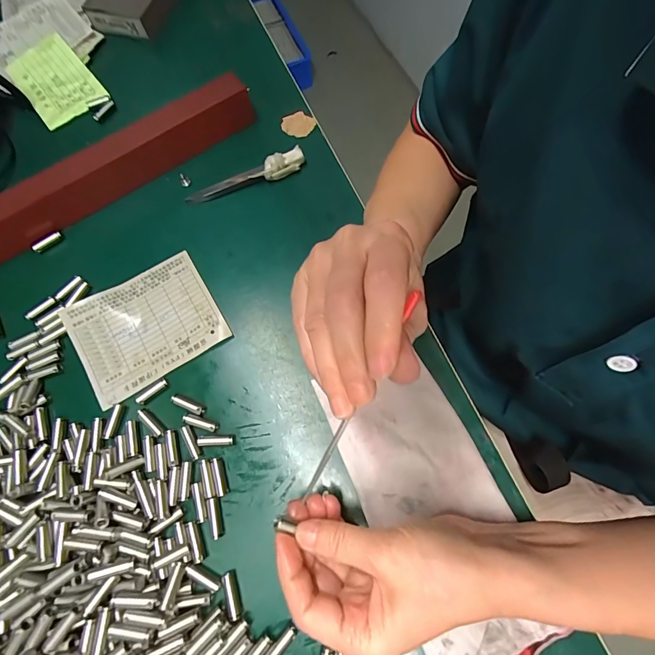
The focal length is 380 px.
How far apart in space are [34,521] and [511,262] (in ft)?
1.099

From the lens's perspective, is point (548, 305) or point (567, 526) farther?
point (567, 526)

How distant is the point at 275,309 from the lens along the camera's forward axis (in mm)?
302

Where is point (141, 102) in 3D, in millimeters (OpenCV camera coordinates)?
(-210, -254, 426)

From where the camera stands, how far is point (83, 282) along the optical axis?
30.9cm

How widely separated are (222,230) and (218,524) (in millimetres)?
227

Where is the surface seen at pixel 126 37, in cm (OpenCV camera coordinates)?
(-21.5, -31.1, 40.4)

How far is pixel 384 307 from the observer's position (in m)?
0.150

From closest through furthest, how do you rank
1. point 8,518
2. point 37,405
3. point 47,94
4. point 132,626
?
point 132,626, point 8,518, point 37,405, point 47,94

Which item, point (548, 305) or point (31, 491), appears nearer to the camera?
point (548, 305)

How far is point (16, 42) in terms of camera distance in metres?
0.397

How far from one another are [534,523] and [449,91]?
11.32 inches

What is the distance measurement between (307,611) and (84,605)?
14.3cm

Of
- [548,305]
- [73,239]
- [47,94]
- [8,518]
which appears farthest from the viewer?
[47,94]

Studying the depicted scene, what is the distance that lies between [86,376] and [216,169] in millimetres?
212

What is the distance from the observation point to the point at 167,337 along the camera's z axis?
0.979 ft

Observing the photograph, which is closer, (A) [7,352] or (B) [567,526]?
(B) [567,526]

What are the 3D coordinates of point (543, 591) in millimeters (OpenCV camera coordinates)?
(105, 128, 187)

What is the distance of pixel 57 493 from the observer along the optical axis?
25.5 centimetres

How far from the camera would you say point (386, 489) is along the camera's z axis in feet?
0.840

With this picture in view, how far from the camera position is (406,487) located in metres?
0.255

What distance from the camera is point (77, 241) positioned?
0.331 metres

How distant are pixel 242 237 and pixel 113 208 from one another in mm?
124
